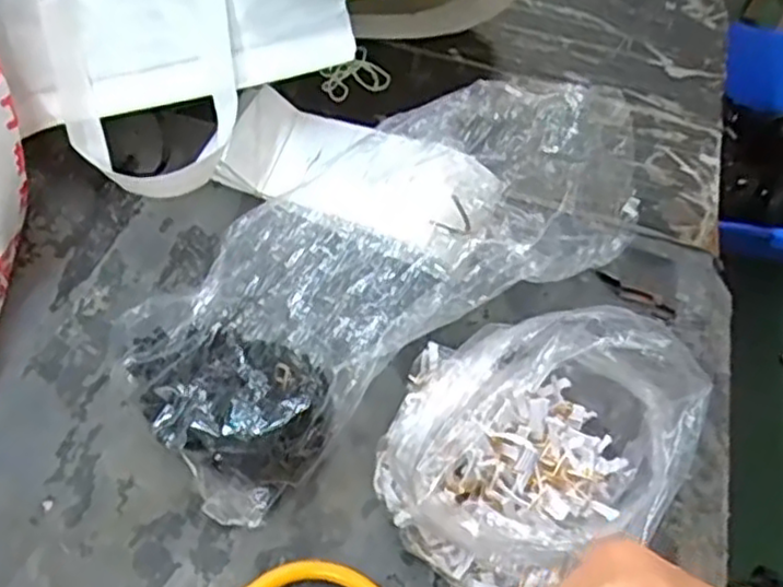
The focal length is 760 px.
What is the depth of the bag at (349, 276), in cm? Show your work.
Edges: (157, 441), (617, 94)
Physical size ≈ 33.5 cm
Size in pixels = √((617 − 157)² + (441 − 94)²) = 576 px
Depth = focal length × physical size ÷ size in pixels = 760 × 33.5 ÷ 576 = 44.2 cm
